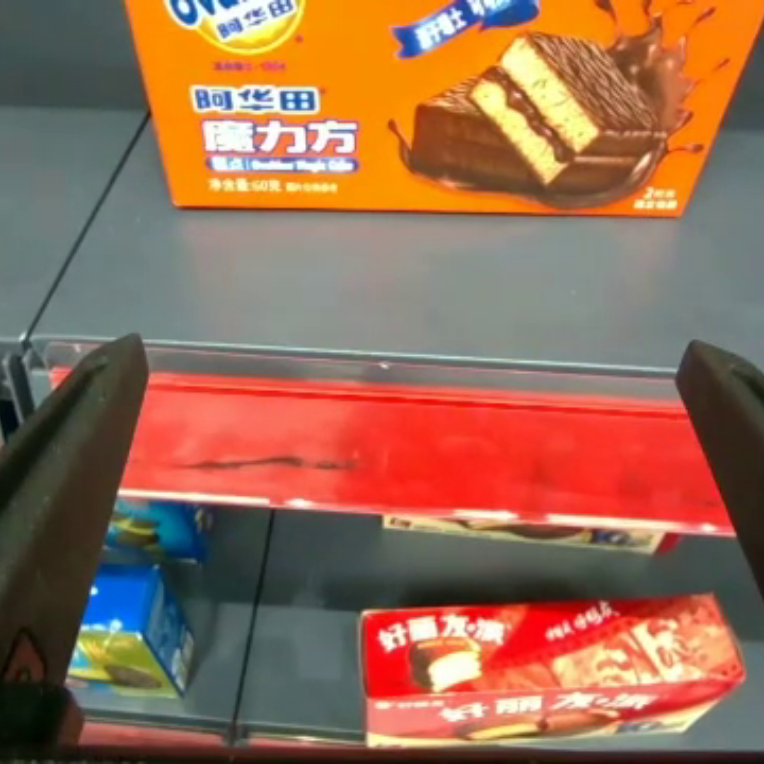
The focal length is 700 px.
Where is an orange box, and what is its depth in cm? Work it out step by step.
Pixel: (433, 96)
Opposite edges: (149, 108), (726, 108)
Size in pixels = 726 - 149 = 577 px
Actual size ≈ 17.4 cm
Depth = focal length × actual size / size in pixels = 700 × 17.4 / 577 = 21.1 cm
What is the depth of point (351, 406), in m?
0.19
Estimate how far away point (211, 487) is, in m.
0.21
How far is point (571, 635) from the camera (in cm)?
44.6
